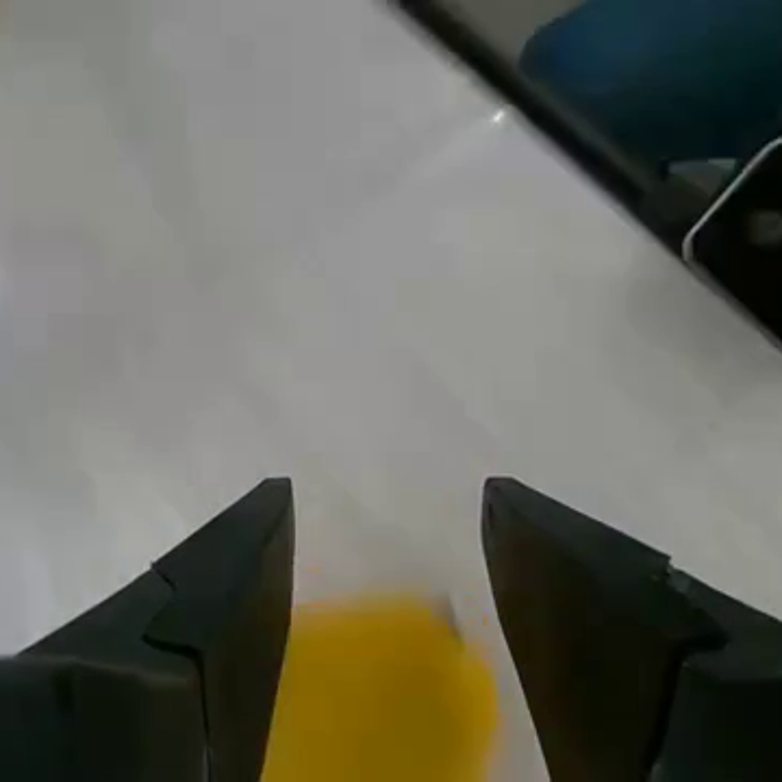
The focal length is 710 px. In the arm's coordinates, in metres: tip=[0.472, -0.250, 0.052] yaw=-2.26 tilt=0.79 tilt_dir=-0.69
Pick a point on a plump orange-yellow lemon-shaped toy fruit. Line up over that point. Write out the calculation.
Plump orange-yellow lemon-shaped toy fruit: at (385, 715)
Where the gripper would land: (380, 578)
Error right in the image ≈ 0.000 m
Error up in the image ≈ -0.027 m
Image right, in the arm's axes = (cos(yaw), sin(yaw)) = (cos(-2.26), sin(-2.26)) = (-0.636, -0.772)
Image up, in the arm's axes = (-sin(yaw), cos(yaw)) = (0.772, -0.636)
Move = error right × image right + error up × image up = 0.000 × (-0.636, -0.772) + (-0.027) × (0.772, -0.636) = (-0.021, 0.017) m
Target = tip + move = (0.472, -0.250) + (-0.021, 0.017) = (0.451, -0.233) m
Distance to move = √((-0.021)² + 0.017²) = 0.027 m
Lined up already (within 0.02 m)? 0.027 ≥ 0.02, so no
